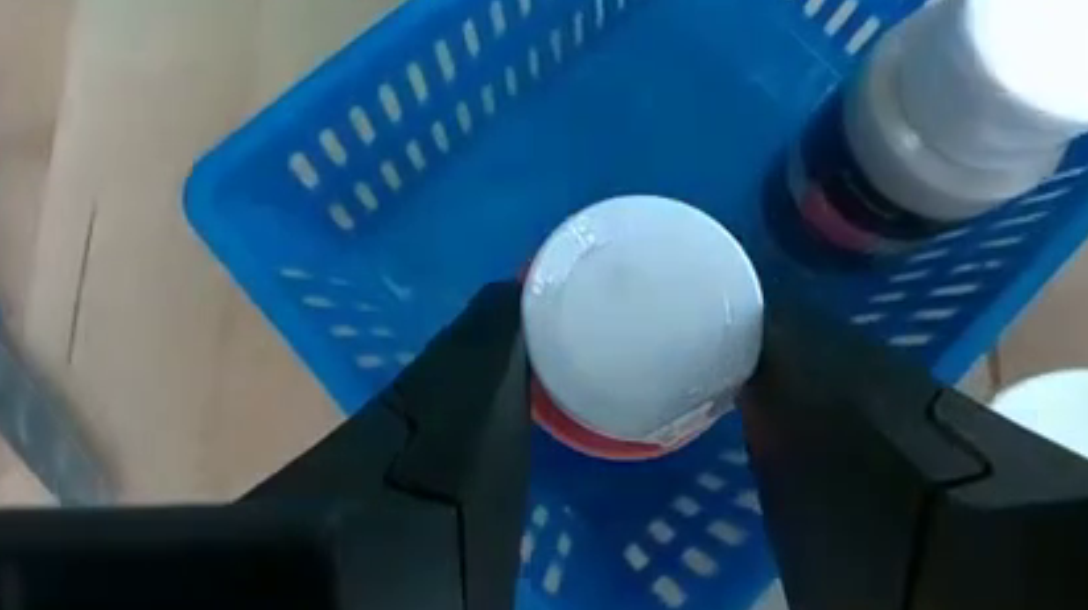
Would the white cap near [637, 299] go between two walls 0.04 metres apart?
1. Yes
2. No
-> 1.
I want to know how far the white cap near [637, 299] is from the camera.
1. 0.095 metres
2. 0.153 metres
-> 1.
